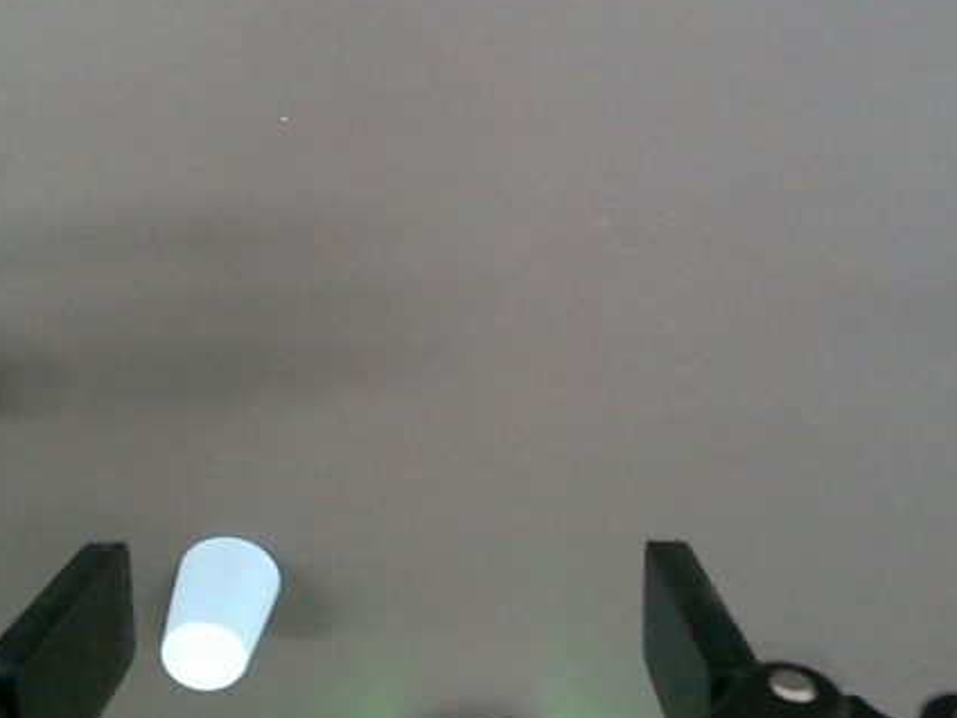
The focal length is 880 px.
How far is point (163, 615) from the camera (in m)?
0.676
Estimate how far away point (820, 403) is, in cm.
62.2
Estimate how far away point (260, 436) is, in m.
0.625
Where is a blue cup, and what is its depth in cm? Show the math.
Location: (224, 613)
Opposite edges: (192, 689), (242, 539)
Size in the image = sqrt((242 - 192)**2 + (689 - 539)**2) = 158 px
True size ~ 10.6 cm
Depth = focal length * true size / size in the image = 880 * 10.6 / 158 = 59.0 cm
